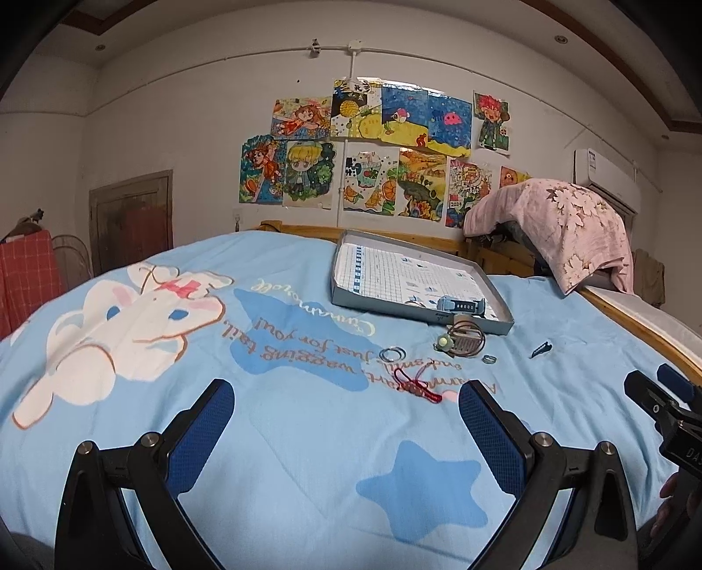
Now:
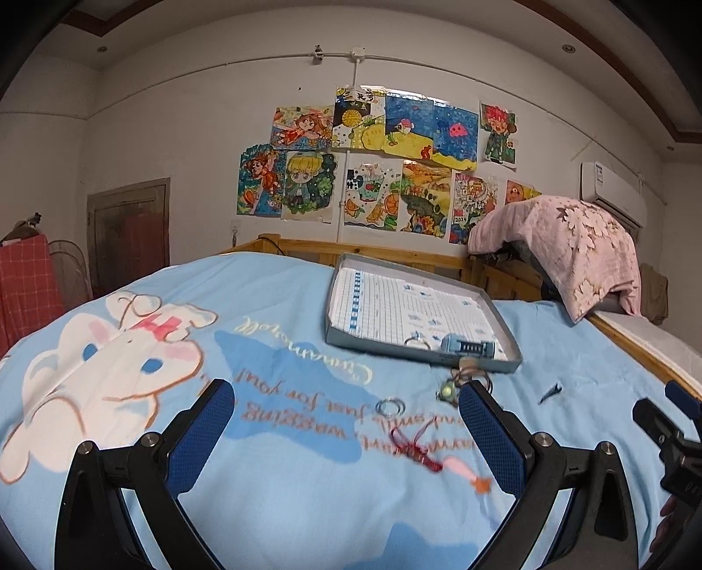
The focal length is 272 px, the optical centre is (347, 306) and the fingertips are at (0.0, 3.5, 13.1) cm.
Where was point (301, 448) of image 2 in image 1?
[315, 377]
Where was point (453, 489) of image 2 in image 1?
[452, 415]
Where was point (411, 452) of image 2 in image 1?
[413, 387]
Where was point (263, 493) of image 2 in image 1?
[281, 414]
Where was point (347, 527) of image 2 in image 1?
[358, 446]
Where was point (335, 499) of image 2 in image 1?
[347, 419]
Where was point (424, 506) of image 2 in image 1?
[428, 428]
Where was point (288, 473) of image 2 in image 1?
[304, 397]
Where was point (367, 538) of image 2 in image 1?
[377, 453]
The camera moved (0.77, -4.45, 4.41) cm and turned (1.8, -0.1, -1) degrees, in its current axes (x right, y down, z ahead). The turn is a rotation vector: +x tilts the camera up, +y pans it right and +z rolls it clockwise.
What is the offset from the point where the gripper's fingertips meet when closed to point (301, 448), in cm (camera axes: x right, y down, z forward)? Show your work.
Same point in image 1: (315, 377)
Lens distortion: too large to triangulate
Estimated depth: about 20.6 cm
Right of the camera: about -3.9 cm
Down from the camera: about 12.1 cm
Offset = (right, down, depth) - fingertips = (-3.9, 12.1, 20.6) - (0.0, 3.5, 13.1) = (-3.9, 8.6, 7.5) cm
Would the fingertips close on that exact spot? no
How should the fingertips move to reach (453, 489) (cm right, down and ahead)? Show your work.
Same point in image 1: (452, 415)
Lens distortion: too large to triangulate
Estimated depth: about 18.1 cm
Right of the camera: about 9.1 cm
Down from the camera: about 15.8 cm
Offset = (right, down, depth) - fingertips = (9.1, 15.8, 18.1) - (0.0, 3.5, 13.1) = (9.1, 12.3, 5.0) cm
Would the fingertips close on that exact spot? no
